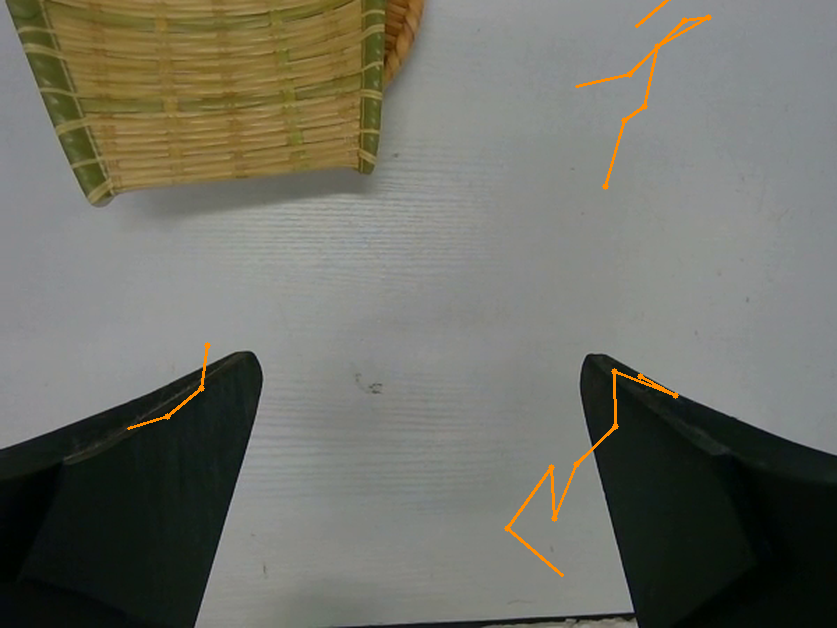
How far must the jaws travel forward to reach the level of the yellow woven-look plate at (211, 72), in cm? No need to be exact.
16 cm.
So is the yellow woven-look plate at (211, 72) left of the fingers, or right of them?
Left.
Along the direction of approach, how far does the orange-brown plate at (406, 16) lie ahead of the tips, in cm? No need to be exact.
21 cm.
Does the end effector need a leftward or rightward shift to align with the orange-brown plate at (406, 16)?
Left.
